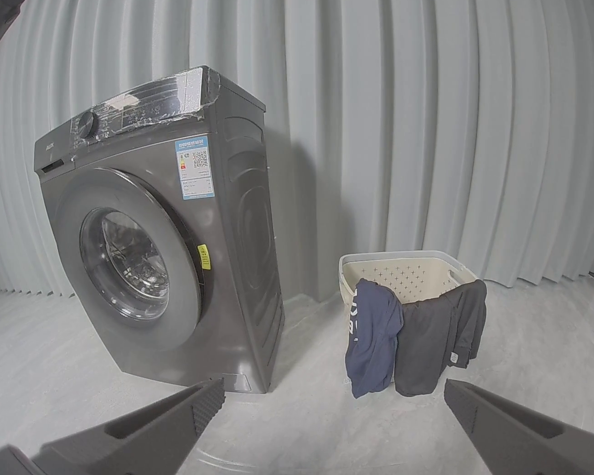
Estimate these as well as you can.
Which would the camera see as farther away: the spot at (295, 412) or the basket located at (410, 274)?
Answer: basket located at (410, 274)
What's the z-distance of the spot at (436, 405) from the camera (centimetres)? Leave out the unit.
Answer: 51.6
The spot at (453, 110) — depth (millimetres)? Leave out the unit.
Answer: 789
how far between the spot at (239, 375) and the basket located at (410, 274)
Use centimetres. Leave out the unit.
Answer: 64.5
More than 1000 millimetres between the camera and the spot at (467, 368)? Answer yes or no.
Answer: No
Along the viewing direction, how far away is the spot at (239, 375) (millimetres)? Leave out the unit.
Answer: 608
